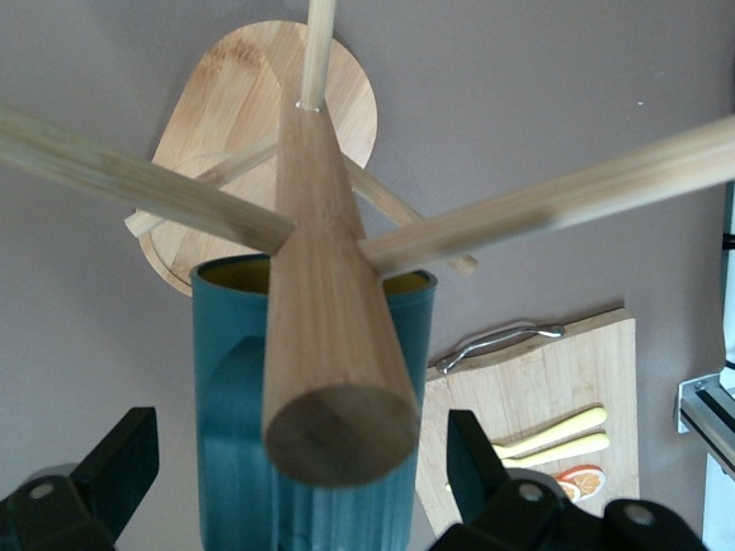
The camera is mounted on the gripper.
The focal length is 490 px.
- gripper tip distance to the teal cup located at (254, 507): 4.7 centimeters
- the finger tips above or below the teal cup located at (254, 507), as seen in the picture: above
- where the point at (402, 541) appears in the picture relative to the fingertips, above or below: below
